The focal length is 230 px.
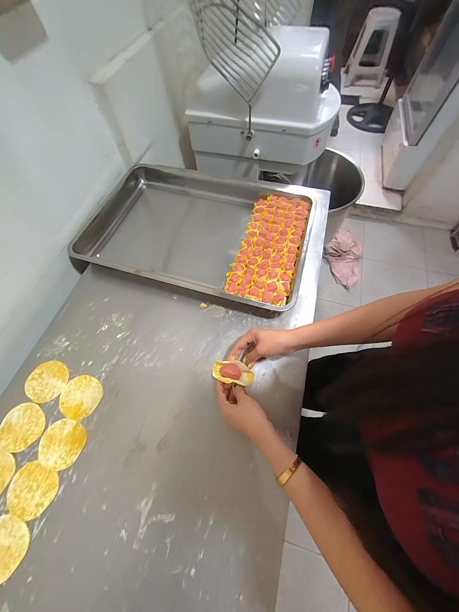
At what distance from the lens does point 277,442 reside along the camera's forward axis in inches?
13.35

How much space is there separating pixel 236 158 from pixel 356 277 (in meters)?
1.050

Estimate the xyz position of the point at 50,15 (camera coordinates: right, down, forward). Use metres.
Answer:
(-0.339, -0.552, 0.429)

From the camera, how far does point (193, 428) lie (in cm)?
44.3

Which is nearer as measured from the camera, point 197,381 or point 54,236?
point 197,381

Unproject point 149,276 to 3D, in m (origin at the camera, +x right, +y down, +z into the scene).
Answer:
(-0.188, -0.070, 0.534)

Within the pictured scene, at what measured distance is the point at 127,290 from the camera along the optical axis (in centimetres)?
58.0

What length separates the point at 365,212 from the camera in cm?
160.4

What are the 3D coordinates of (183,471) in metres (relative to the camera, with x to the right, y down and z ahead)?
(-0.084, 0.301, 0.410)

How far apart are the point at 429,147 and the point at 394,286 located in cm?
82.9

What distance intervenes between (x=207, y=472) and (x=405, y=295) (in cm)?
45.0

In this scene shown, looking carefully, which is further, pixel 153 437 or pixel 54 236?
pixel 54 236

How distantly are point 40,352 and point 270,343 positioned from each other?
1.688 ft

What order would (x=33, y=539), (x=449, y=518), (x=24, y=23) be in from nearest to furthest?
(x=449, y=518)
(x=33, y=539)
(x=24, y=23)

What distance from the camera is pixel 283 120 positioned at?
2.422ft

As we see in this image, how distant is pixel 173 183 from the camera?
0.729 m

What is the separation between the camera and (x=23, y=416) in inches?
17.75

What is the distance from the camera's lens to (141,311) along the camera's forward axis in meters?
0.549

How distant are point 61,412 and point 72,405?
2.4 cm

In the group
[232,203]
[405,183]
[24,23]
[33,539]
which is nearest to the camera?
[33,539]

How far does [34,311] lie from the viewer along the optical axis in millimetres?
522

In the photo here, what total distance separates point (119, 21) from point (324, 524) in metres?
1.182

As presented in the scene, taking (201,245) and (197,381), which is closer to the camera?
(197,381)
